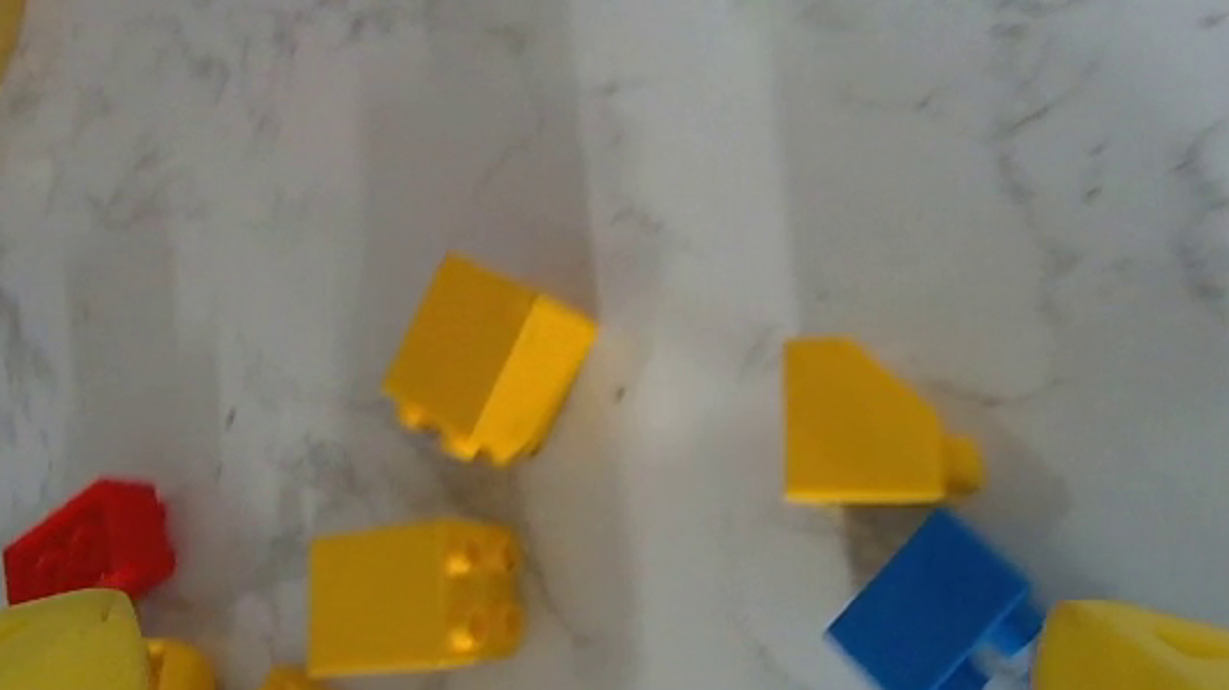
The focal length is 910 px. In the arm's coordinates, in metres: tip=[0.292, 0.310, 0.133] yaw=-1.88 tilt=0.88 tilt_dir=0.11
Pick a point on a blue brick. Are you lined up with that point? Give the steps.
Blue brick: pixel (932, 615)
Going straight down, the gripper lands at: (840, 637)
Offset right in the picture: about 0.023 m
Offset up in the picture: about 0.004 m
Picture right, in the arm's axes = (cos(yaw), sin(yaw)) = (cos(-1.88), sin(-1.88)) = (-0.304, -0.953)
Picture up, in the arm's axes = (-sin(yaw), cos(yaw)) = (0.953, -0.304)
Move = offset right * picture right + offset up * picture up = 0.023 * (-0.304, -0.953) + 0.004 * (0.953, -0.304) = (-0.003, -0.023) m
Goal = tip + move = (0.292, 0.310) + (-0.003, -0.023) = (0.289, 0.287) m
Distance to move = sqrt((-0.003)^2 + (-0.023)^2) = 0.023 m
Lined up (within 0.02 m)? 0.023 >= 0.02, so no
